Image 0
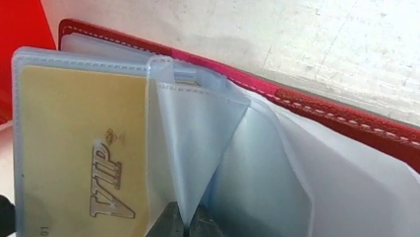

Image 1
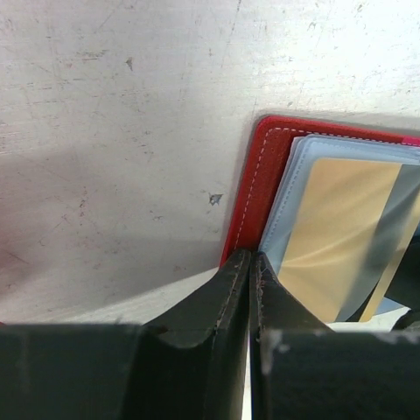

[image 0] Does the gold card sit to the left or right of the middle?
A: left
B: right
A
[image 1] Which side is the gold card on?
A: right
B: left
A
